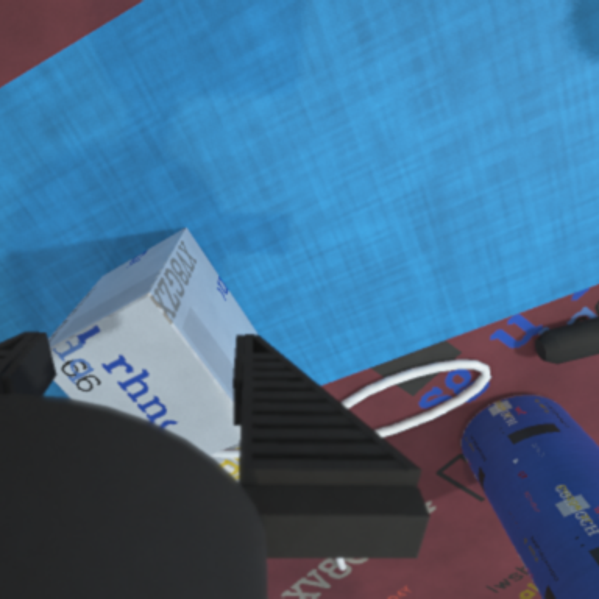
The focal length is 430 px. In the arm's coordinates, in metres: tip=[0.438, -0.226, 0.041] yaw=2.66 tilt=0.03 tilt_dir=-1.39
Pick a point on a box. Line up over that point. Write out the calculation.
Box: at (158, 343)
Spot straight below the gripper: (204, 222)
Error right in the picture ≈ -0.008 m
Error up in the picture ≈ -0.023 m
Picture right, in the arm's axes = (cos(yaw), sin(yaw)) = (cos(2.66), sin(2.66)) = (-0.886, 0.463)
Picture up, in the arm's axes = (-sin(yaw), cos(yaw)) = (-0.463, -0.886)
Move = error right × picture right + error up × picture up = -0.008 × (-0.886, 0.463) + (-0.023) × (-0.463, -0.886) = (0.018, 0.017) m
New position = tip + move = (0.438, -0.226) + (0.018, 0.017) = (0.456, -0.209) m
Distance to move = √(0.018² + 0.017²) = 0.025 m
Lined up to begin with (within 0.02 m)? 0.025 ≥ 0.02, so no
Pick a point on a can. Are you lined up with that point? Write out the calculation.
Can: at (563, 503)
Spot straight below the gripper: (204, 222)
Error right in the picture ≈ 0.172 m
Error up in the picture ≈ -0.110 m
Picture right, in the arm's axes = (cos(yaw), sin(yaw)) = (cos(2.66), sin(2.66)) = (-0.886, 0.463)
Picture up, in the arm's axes = (-sin(yaw), cos(yaw)) = (-0.463, -0.886)
Move = error right × picture right + error up × picture up = 0.172 × (-0.886, 0.463) + (-0.110) × (-0.463, -0.886) = (-0.101, 0.177) m
New position = tip + move = (0.438, -0.226) + (-0.101, 0.177) = (0.337, -0.049) m
Distance to move = √((-0.101)² + 0.177²) = 0.204 m
Lined up (within 0.02 m)? 0.204 ≥ 0.02, so no
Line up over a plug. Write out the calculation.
Plug: at (588, 337)
Spot straight below the gripper: (204, 222)
Error right in the picture ≈ 0.205 m
Error up in the picture ≈ -0.055 m
Picture right, in the arm's axes = (cos(yaw), sin(yaw)) = (cos(2.66), sin(2.66)) = (-0.886, 0.463)
Picture up, in the arm's axes = (-sin(yaw), cos(yaw)) = (-0.463, -0.886)
Move = error right × picture right + error up × picture up = 0.205 × (-0.886, 0.463) + (-0.055) × (-0.463, -0.886) = (-0.156, 0.144) m
New position = tip + move = (0.438, -0.226) + (-0.156, 0.144) = (0.282, -0.082) m
Distance to move = √((-0.156)² + 0.144²) = 0.212 m
Lined up to begin with (within 0.02 m)? 0.212 ≥ 0.02, so no
